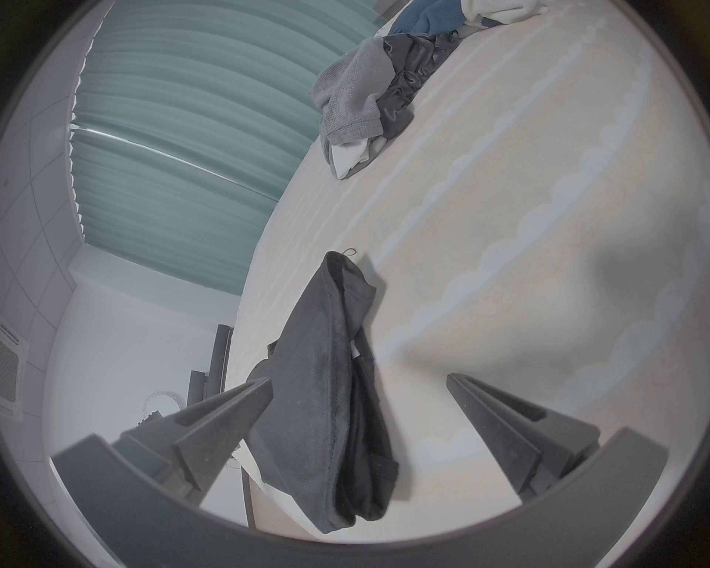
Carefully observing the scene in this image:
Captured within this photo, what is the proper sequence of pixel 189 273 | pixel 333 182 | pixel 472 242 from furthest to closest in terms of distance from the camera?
pixel 189 273 > pixel 333 182 > pixel 472 242

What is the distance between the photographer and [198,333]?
205.6 cm

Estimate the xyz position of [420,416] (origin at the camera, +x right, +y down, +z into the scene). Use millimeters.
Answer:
(39, 79, 98)

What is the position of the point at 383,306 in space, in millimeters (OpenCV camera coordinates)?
(23, 18, 152)

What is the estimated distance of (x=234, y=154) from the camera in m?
1.14

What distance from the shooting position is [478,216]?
0.10 metres

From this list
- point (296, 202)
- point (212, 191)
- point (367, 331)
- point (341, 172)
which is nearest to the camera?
point (367, 331)

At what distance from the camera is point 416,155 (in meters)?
0.17

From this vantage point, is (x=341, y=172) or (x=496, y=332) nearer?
(x=496, y=332)

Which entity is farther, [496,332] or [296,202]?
[296,202]

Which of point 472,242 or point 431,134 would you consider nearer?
point 472,242

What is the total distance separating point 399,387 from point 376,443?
0.04 m

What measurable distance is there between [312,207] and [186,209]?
72.32 inches

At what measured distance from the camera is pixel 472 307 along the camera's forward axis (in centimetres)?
9.6

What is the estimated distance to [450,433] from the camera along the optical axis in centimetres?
8.0

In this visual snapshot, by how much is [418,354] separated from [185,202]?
2.15 meters

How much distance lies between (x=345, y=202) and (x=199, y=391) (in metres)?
2.53

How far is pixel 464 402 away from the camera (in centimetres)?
7.0

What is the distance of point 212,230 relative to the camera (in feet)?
5.29

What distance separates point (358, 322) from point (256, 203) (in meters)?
1.78

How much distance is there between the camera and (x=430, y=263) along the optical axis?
4.99 inches

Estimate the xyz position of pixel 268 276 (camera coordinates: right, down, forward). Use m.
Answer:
(-0.278, -0.025, 0.586)

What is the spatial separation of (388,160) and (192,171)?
1.82m
